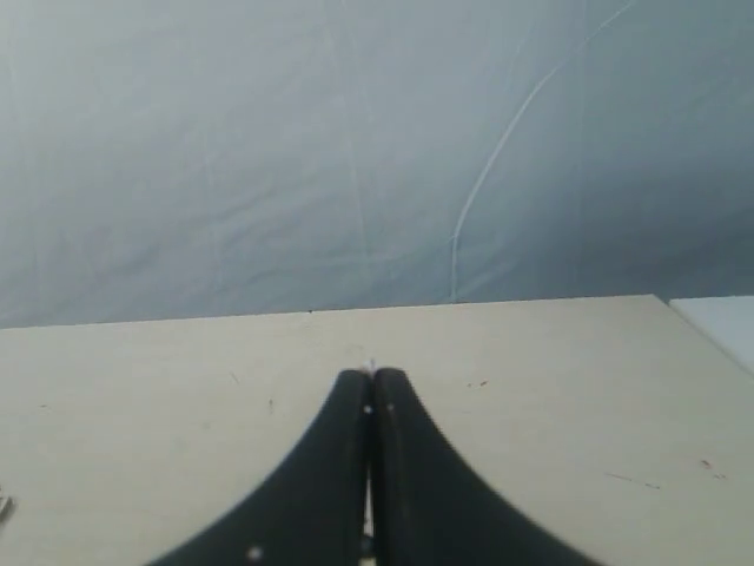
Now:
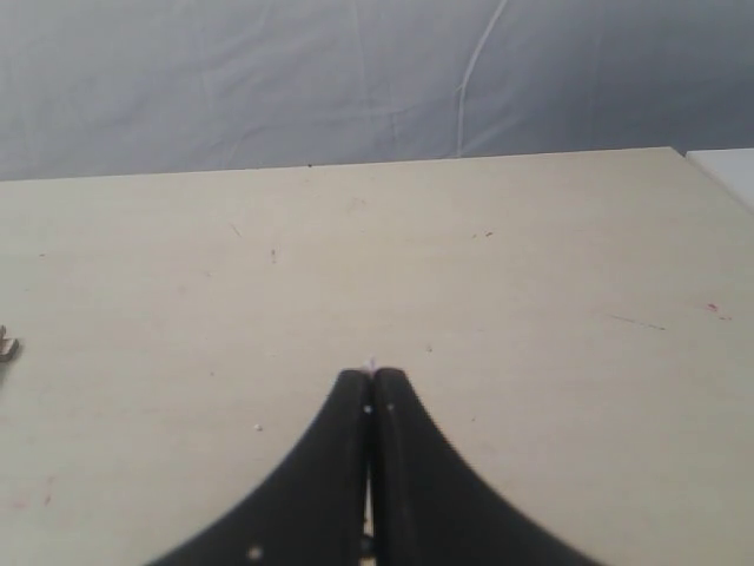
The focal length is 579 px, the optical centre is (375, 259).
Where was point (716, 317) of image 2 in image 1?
[712, 474]
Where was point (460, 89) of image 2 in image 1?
[452, 239]
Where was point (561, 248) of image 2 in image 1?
[554, 399]
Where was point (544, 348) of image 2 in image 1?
[543, 508]
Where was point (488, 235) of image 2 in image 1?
[482, 384]
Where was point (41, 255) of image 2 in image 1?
[42, 406]
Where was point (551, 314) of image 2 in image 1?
[548, 470]
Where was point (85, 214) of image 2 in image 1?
[89, 362]
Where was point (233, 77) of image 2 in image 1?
[241, 229]
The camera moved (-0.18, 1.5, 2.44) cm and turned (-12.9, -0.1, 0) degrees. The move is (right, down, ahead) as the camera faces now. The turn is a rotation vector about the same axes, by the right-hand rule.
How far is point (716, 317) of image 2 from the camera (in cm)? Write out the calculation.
Same point in image 1: (712, 474)
Lens distortion: small
Corrected for the turn = (712, 474) rotated by (12.9, 0.1, 0) degrees = (695, 335)
Shift in x = 695 - 716 = -21 px
Pixels from centre = 695 - 375 = 320 px
Depth = (focal length * move right - pixels from centre * move ahead) / shift = (579 * (-0.18) - 320 * 2.44) / (-21) = (-104.22 - 780.8) / (-21) = -885.02 / (-21) = 42.1 cm
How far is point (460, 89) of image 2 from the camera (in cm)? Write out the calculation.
Same point in image 1: (452, 239)
Lens distortion: small
Corrected for the turn = (452, 239) rotated by (12.9, 0.1, 0) degrees = (456, 105)
Shift in y = 105 - 89 = 16 px
Pixels from centre = 105 - 259 = -154 px
Depth = (focal length * move down - pixels from centre * move ahead) / shift = (579 * 1.5 - (-154) * 2.44) / 16 = (868.5 - (-375.76)) / 16 = 1244.26 / 16 = 77.8 cm
